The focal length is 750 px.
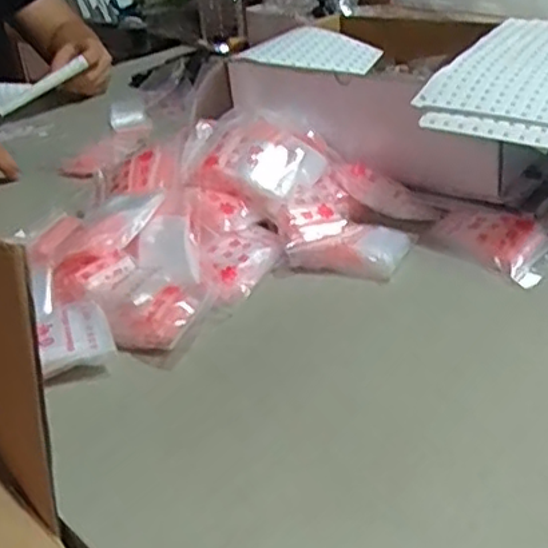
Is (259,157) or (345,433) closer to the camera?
(345,433)

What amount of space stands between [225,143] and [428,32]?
1.083 feet

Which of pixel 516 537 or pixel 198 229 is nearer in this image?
pixel 516 537

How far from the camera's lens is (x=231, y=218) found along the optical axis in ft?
1.984

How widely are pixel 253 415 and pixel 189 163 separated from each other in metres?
0.261

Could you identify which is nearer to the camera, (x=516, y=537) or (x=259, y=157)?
(x=516, y=537)

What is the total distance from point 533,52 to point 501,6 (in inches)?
5.49

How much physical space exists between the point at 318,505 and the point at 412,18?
575 millimetres

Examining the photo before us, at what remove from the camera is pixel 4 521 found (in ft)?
1.289

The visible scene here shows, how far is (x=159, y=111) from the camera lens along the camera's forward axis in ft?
2.936

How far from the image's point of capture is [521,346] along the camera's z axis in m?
0.485

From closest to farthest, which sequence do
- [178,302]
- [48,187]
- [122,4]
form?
1. [178,302]
2. [48,187]
3. [122,4]

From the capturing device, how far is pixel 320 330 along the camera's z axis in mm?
514

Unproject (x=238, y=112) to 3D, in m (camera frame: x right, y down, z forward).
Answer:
(-0.033, -0.151, 0.693)

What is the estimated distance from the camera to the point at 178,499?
40.9cm

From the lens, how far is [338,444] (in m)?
0.425

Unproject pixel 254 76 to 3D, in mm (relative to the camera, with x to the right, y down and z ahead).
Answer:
(-19, -196, 732)

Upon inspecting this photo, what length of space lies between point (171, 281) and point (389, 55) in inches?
17.16

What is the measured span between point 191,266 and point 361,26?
1.435 feet

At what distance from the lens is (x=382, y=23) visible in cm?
84.0

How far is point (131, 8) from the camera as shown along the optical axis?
136.3 centimetres

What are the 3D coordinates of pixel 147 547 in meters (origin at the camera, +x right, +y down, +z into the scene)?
(-0.063, 0.137, 0.389)

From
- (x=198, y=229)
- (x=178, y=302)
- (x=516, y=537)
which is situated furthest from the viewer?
(x=198, y=229)
